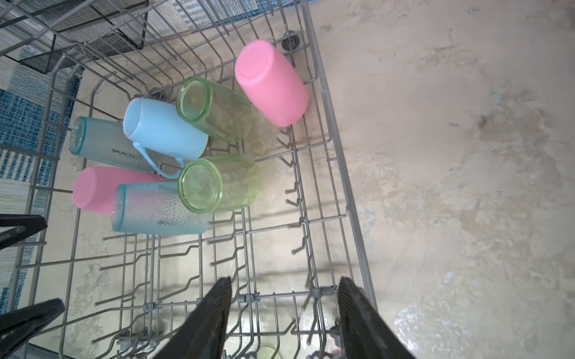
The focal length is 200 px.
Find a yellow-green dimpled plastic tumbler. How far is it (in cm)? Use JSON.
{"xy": [220, 181], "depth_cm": 23.8}
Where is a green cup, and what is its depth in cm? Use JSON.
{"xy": [220, 112], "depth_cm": 28.8}
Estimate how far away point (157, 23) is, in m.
0.523
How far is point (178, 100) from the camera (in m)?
0.292
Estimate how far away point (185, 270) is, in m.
0.380
